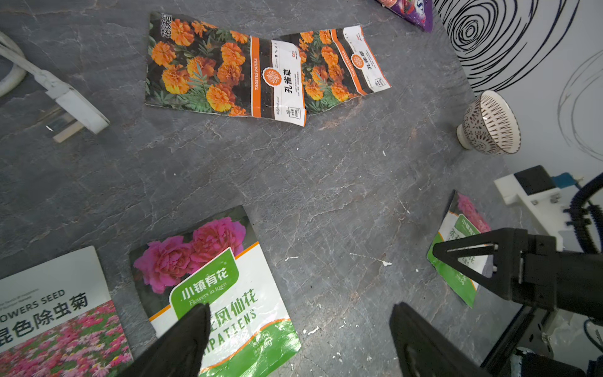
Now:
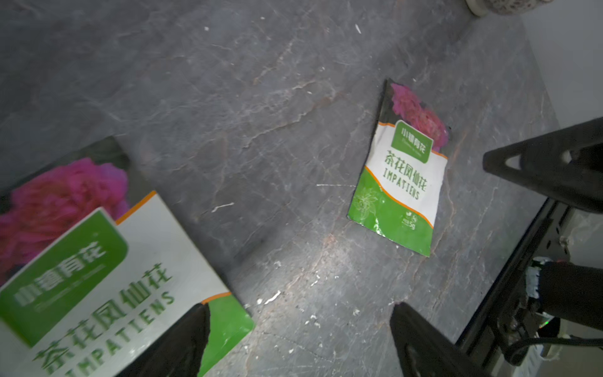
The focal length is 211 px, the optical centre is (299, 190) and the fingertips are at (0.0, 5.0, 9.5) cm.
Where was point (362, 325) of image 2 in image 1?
[373, 371]
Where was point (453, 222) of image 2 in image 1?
[447, 301]
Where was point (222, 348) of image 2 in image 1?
[278, 361]
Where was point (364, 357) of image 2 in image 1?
out of view
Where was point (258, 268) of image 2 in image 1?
[307, 306]
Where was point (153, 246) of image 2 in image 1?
[251, 277]
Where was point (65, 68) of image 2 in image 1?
[227, 165]
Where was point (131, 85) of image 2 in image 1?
[255, 177]
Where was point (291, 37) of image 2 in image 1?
[343, 156]
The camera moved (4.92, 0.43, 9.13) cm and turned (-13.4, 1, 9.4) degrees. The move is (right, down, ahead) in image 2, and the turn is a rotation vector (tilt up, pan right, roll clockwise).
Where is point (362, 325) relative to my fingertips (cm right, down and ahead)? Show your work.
Match in image 1: (373, 371)
Lens distortion: small, but non-square pixels can throw off triangulation
Depth by eye: about 18.7 cm
Right of the camera: about 5.6 cm
Down from the camera: about 11.2 cm
From the fingertips = (right, down, depth) - fingertips = (5.6, 11.2, 18.7) - (0.0, 5.0, 9.5) = (5.6, 6.2, 9.2) cm
Would the fingertips close on that exact spot? no
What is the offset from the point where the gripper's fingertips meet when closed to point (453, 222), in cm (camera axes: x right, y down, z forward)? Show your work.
Match in image 1: (447, 301)
Lens distortion: small
Corrected for the turn = (447, 301) rotated by (13.4, -1, -9.4) degrees = (442, 221)
Parallax in x = 442 - 453 = -11 px
Pixels from centre = 442 - 299 = 143 px
Depth = (focal length * move right - pixels from centre * move ahead) / parallax = (211 * 4.92 - 143 * 9.13) / (-11) = (1038.12 - 1305.59) / (-11) = -267.47 / (-11) = 24.3 cm
Right of the camera: about 17.8 cm
Down from the camera: about 3.5 cm
From the fingertips = (right, down, depth) - fingertips = (17.8, 3.5, 24.3) - (0.0, 5.0, 9.5) = (17.8, -1.5, 14.8) cm
Would the fingertips close on that exact spot? no
